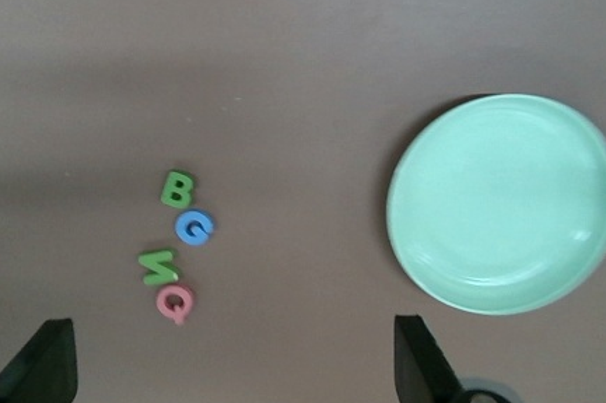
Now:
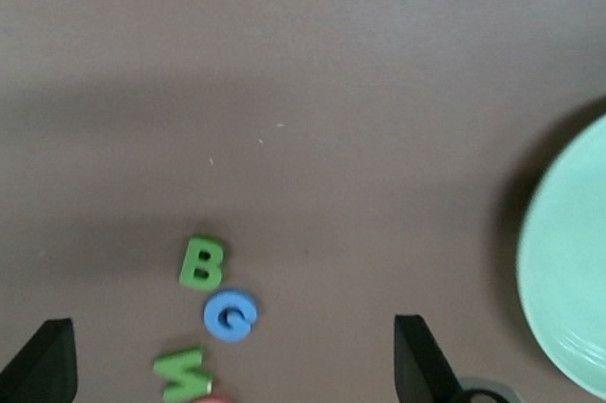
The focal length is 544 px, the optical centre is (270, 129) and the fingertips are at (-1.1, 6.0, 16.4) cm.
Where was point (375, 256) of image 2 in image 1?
[297, 195]
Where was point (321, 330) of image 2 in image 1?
[256, 244]
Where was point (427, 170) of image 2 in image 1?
[336, 137]
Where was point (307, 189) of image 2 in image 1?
[253, 144]
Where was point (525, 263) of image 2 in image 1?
[392, 205]
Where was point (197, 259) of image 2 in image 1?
[174, 186]
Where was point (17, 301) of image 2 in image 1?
[46, 207]
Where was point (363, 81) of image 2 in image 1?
[296, 73]
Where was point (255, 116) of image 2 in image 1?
[222, 91]
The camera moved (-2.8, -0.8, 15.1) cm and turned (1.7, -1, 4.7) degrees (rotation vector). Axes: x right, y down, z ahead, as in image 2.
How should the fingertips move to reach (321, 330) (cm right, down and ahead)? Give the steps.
Same point in image 1: (256, 244)
Lens distortion: small
Corrected for the turn = (256, 244) rotated by (-1.7, 1, -4.7) degrees = (276, 261)
Shift in y = 261 − 330 = -69 px
Pixels from centre = 261 − 129 = 132 px
Depth = (focal length × move down − pixels from centre × move ahead) ÷ shift = (544 × (-0.8) − 132 × 15.1) ÷ (-69) = (-435.2 − 1993.2) ÷ (-69) = -2428.4 ÷ (-69) = 35.2 cm
Right of the camera = (x − centre x) × depth ÷ focal length = (321 − 270) × 35.2 ÷ 544 = 3.3 cm
Down from the camera = (y − centre y) × depth ÷ focal length = (330 − 129) × 35.2 ÷ 544 = 13.0 cm
Offset = (right, down, depth) − fingertips = (3.3, 13.0, 35.2) − (-1.1, 6.0, 16.4) = (4.4, 7.0, 18.8) cm
Would closing now pinch that exact spot? no
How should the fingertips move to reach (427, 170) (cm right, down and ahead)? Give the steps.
Same point in image 1: (336, 137)
Lens distortion: small
Corrected for the turn = (336, 137) rotated by (-1.7, 1, -4.7) degrees = (347, 147)
Shift in x = 347 − 427 = -80 px
Pixels from centre = 347 − 270 = 77 px
Depth = (focal length × move right − pixels from centre × move ahead) ÷ shift = (544 × (-2.8) − 77 × 15.1) ÷ (-80) = (-1523.2 − 1162.7) ÷ (-80) = -2685.9 ÷ (-80) = 33.6 cm
Right of the camera = (x − centre x) × depth ÷ focal length = (427 − 270) × 33.6 ÷ 544 = 9.7 cm
Down from the camera = (y − centre y) × depth ÷ focal length = (170 − 129) × 33.6 ÷ 544 = 2.5 cm
Offset = (right, down, depth) − fingertips = (9.7, 2.5, 33.6) − (-1.1, 6.0, 16.4) = (10.8, -3.5, 17.2) cm
Would closing now pinch that exact spot? no
